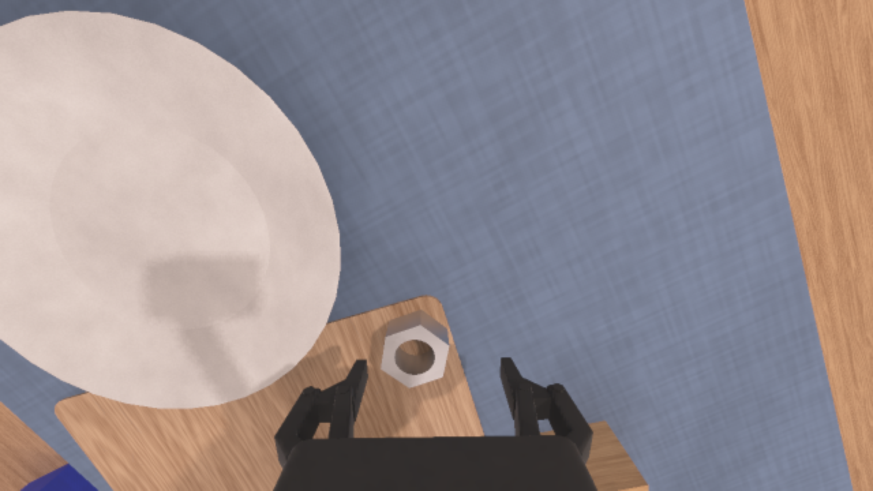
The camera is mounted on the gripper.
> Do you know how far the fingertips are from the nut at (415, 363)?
Around 45 mm
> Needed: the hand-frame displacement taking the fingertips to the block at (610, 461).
115 mm right, 86 mm down, 17 mm forward
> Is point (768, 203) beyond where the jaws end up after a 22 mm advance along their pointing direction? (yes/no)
Yes
